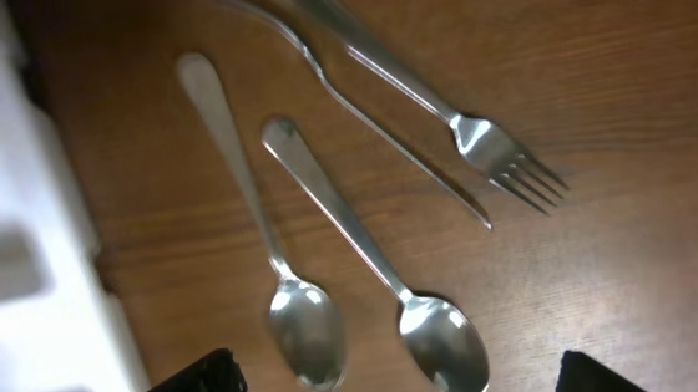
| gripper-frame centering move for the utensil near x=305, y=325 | left 5.5 centimeters, down 8.7 centimeters |
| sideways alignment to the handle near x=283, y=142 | left 6.2 centimeters |
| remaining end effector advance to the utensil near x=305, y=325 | 12.5 centimeters |
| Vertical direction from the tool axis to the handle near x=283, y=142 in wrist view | up |
